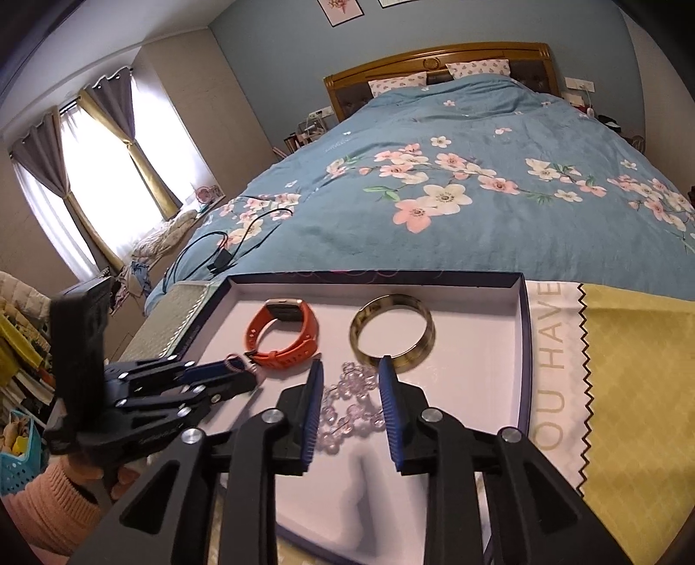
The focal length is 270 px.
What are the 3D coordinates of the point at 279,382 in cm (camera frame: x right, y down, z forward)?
(-5.5, 6.5, 20.0)

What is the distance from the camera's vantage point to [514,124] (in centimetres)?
68.1

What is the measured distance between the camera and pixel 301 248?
18.06 inches

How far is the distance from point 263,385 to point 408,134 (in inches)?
31.73

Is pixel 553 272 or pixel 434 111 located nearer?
pixel 553 272

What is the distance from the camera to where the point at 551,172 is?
43.7 cm

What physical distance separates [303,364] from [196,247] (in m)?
0.806

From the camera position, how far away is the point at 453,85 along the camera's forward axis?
1166 mm

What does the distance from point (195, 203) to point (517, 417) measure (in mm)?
2765

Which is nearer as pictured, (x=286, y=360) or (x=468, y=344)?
(x=468, y=344)

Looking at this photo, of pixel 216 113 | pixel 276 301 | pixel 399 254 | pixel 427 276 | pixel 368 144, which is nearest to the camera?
pixel 427 276

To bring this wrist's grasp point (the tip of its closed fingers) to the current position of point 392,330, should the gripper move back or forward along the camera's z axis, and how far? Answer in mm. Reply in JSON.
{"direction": "forward", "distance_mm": 67}

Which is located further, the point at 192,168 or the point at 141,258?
the point at 192,168

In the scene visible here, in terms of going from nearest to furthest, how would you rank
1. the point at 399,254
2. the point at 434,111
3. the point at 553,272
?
the point at 553,272 < the point at 399,254 < the point at 434,111

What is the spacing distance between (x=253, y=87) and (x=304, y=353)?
2.965 meters

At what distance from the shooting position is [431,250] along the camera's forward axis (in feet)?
1.160

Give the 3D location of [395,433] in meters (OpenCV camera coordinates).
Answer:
(0.014, 0.040, 0.073)

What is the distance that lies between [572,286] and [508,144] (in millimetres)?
694

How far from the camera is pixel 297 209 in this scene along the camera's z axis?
22.47 inches

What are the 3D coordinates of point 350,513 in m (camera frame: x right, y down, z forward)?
(0.001, 0.121, 0.116)

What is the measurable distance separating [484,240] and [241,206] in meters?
0.918

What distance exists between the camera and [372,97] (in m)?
1.609

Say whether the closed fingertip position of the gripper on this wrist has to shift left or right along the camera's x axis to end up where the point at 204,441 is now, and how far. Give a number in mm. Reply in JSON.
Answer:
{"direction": "left", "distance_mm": 44}

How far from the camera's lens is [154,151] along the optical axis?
1.694 meters

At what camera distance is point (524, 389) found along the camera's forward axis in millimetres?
111

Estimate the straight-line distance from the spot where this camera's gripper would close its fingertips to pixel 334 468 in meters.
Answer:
0.067

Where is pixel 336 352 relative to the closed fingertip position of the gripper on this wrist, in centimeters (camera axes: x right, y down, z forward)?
(-1.0, 0.3, 7.2)
